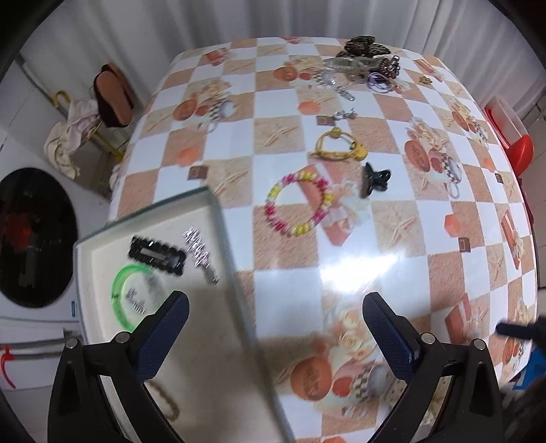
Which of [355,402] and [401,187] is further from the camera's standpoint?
[401,187]

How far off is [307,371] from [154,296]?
0.173m

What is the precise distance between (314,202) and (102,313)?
0.292 meters

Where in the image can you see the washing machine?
(30, 234)

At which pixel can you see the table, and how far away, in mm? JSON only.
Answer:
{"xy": [341, 239], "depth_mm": 202}

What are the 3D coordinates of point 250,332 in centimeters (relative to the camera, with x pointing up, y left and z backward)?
(-9.3, 2.3, -18.0)

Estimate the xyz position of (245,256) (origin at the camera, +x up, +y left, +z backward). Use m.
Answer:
(-0.023, 0.029, -0.203)

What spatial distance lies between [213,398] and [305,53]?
559mm

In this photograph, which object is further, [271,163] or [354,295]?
[271,163]

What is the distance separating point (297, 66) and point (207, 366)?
0.451 metres

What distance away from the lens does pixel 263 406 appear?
0.517 ft

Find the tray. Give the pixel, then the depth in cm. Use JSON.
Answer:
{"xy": [218, 218], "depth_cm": 19.8}

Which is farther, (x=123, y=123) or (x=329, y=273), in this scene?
(x=123, y=123)

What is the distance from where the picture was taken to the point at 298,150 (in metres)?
0.232

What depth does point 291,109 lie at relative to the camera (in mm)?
252

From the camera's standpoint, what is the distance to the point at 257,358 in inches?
6.77

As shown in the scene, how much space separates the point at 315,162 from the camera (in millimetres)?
226

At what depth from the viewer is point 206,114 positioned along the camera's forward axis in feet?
0.848

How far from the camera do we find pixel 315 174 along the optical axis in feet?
0.727

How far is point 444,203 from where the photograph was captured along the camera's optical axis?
20.3cm
